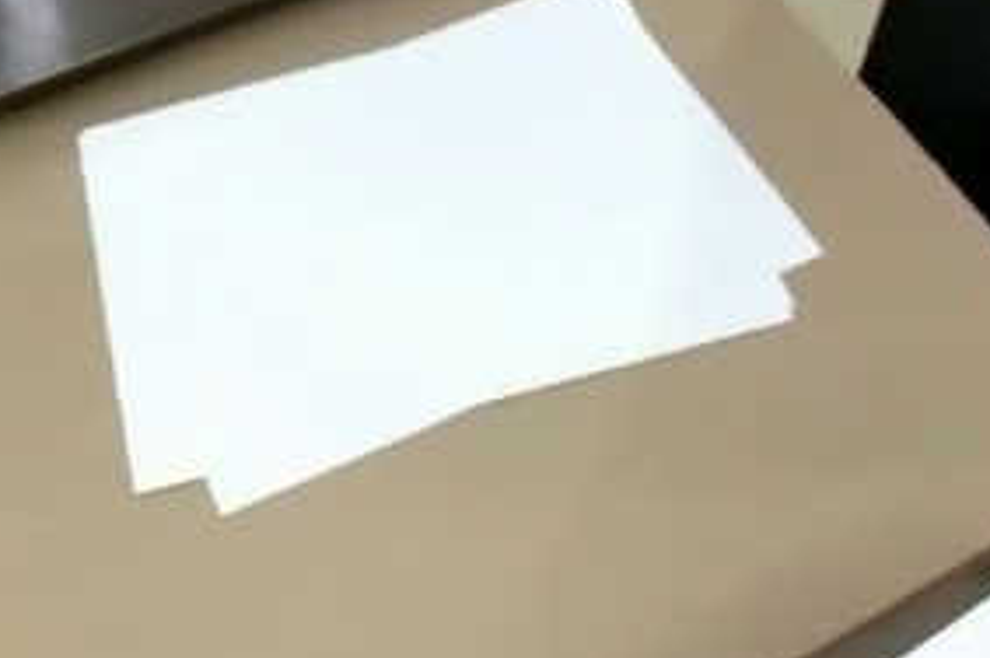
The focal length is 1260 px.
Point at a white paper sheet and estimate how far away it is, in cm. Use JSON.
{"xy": [446, 222], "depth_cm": 58.6}
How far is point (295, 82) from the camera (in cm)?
63.9
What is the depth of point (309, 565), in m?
0.506
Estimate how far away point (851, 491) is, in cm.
50.1
